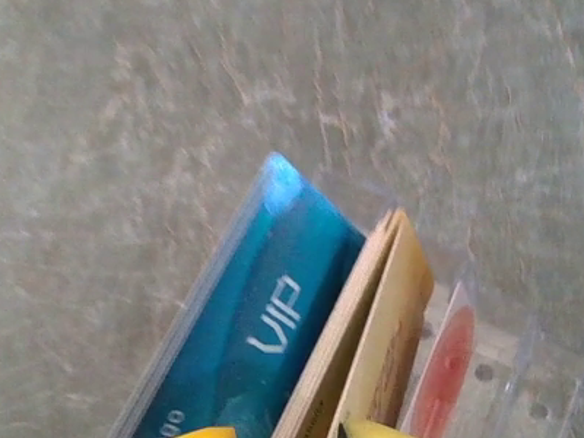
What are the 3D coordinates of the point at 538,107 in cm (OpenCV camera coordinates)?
(11.6, -5.3, 27.6)

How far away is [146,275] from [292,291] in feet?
0.440

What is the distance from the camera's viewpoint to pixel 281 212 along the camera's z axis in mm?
152

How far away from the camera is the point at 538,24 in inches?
11.64

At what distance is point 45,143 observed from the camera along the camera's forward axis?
1.033ft

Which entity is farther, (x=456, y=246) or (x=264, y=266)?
(x=456, y=246)

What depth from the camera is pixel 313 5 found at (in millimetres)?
326

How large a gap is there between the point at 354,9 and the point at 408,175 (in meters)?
0.108

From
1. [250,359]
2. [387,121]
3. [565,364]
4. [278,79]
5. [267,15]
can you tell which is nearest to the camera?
[250,359]

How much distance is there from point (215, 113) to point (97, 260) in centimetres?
9.8

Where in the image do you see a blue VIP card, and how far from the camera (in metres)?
[267,313], 0.151 metres

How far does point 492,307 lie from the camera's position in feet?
0.783

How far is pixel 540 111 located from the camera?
0.275m

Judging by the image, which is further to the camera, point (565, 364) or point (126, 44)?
point (126, 44)

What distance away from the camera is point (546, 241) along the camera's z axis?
0.811ft

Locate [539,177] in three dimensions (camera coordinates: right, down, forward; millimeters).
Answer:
(111, -18, 260)

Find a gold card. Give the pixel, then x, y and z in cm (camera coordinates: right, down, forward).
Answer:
(377, 327), at (2.2, 2.8, 15.0)

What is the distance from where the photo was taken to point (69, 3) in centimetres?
36.0

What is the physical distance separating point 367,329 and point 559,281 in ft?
0.434
